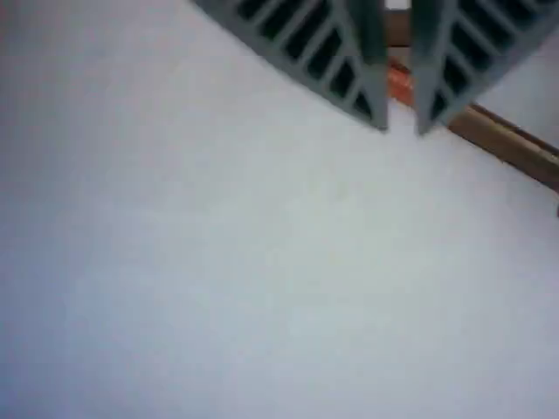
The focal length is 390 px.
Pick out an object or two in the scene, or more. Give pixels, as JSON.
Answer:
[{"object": "orange bolt", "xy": [399, 85]}]

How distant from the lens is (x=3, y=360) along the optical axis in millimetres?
208
